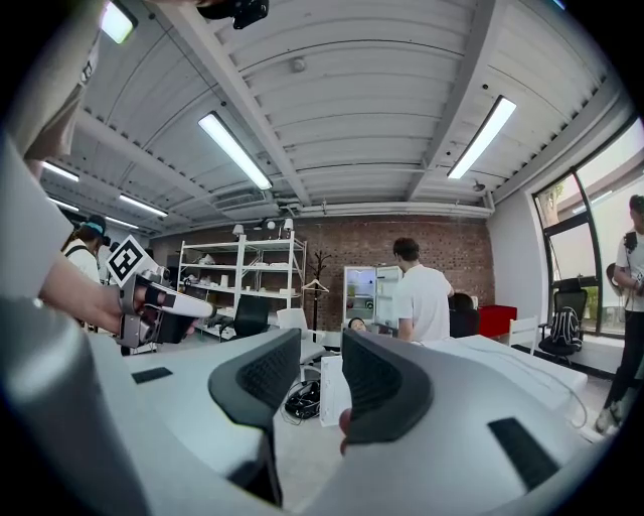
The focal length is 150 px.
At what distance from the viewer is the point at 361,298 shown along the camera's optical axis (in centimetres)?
233.3

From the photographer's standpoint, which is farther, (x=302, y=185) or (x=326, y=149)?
(x=302, y=185)

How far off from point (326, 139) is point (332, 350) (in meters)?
3.312

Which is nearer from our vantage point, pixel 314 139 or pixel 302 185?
pixel 314 139

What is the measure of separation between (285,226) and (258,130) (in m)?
1.521

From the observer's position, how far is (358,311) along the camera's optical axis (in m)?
2.299

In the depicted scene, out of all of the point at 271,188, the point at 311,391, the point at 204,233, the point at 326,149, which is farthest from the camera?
the point at 204,233

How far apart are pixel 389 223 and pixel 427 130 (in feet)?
5.690

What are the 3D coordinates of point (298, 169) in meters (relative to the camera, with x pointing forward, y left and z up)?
(2.235, 0.372, 1.368)

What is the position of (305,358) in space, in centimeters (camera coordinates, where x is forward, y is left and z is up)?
(157.2, 18.9, -119.9)

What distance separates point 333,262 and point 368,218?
1121mm

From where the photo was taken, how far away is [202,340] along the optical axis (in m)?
2.395

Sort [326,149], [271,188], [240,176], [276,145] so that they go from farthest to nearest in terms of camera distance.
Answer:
[271,188] > [240,176] > [326,149] > [276,145]

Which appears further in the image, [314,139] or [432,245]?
[432,245]

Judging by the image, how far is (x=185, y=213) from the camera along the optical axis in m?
3.360

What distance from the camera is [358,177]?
2.360 metres

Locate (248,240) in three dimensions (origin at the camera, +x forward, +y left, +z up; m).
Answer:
(3.348, 1.719, 0.350)

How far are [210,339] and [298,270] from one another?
2423 millimetres

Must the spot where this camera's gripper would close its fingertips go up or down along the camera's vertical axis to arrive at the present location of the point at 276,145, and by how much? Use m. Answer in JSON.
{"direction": "up", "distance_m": 1.381}

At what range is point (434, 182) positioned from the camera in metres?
2.181

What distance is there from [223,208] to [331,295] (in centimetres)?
283.9

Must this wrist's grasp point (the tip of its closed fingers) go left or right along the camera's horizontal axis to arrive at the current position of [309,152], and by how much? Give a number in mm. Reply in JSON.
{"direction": "left", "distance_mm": 161}

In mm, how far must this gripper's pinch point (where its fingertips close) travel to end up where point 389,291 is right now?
1896

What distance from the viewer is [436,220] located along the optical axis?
2.577 meters

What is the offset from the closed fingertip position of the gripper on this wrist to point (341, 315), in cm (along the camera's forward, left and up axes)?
(253.7, -37.1, -104.8)

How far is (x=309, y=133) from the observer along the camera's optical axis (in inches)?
60.69

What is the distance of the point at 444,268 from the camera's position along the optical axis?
239.0 centimetres
